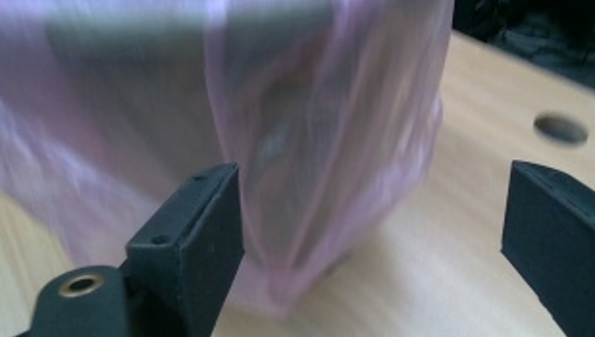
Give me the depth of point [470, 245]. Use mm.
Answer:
I'd say 290 mm.
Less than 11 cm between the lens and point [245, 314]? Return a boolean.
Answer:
false
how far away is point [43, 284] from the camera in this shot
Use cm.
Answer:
I'd say 29.4 cm.
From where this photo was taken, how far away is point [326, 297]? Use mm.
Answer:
It's roughly 270 mm from the lens.
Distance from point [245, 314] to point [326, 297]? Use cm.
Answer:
Approximately 5.2 cm.
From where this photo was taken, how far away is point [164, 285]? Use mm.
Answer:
64 mm, roughly.
